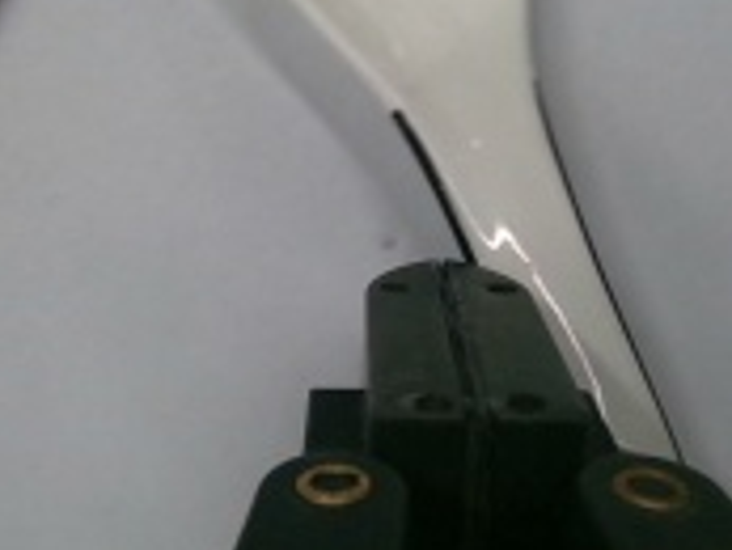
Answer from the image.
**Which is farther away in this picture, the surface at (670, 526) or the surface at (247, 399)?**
the surface at (247, 399)

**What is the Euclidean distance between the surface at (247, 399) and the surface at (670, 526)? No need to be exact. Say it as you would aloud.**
six centimetres

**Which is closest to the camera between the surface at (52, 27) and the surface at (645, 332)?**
the surface at (645, 332)

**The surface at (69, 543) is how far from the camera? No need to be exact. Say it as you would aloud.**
eleven centimetres

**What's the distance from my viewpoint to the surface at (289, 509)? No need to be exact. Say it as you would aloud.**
six centimetres

